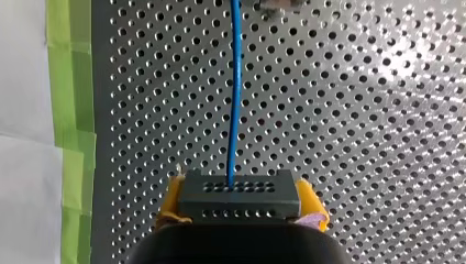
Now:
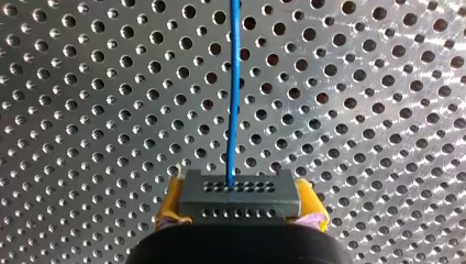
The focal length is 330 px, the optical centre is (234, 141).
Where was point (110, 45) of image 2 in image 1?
[195, 155]
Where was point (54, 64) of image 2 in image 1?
[161, 166]
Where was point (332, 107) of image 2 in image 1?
[329, 184]
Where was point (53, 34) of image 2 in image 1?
[162, 150]
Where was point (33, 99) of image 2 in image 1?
[146, 187]
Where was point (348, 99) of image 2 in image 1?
[338, 178]
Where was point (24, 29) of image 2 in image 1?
[145, 148]
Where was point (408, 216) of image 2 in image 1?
[386, 250]
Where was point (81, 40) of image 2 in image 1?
[178, 152]
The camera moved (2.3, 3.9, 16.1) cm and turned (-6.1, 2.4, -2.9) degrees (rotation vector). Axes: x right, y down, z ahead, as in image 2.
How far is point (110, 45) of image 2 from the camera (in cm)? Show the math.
Same point in image 1: (195, 155)
Lens distortion: small
Without the rotation = (195, 155) rotated by (6.1, -2.4, 2.9) degrees = (181, 117)
Shift in y = 117 − 45 = 72 px
Pixels from centre = 117 − 141 = -24 px
Depth = (focal length × move down − pixels from centre × move ahead) ÷ shift = (330 × 3.9 − (-24) × 16.1) ÷ 72 = (1287 − (-386.4)) ÷ 72 = 1673.4 ÷ 72 = 23.2 cm
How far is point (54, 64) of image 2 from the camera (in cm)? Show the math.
Same point in image 1: (161, 166)
Lens distortion: small
Without the rotation = (161, 166) rotated by (6.1, -2.4, 2.9) degrees = (146, 127)
Shift in x = 146 − 54 = 92 px
Pixels from centre = 146 − 234 = -88 px
Depth = (focal length × move right − pixels from centre × move ahead) ÷ shift = (330 × 2.3 − (-88) × 16.1) ÷ 92 = (759 − (-1416.8)) ÷ 92 = 2175.8 ÷ 92 = 23.7 cm
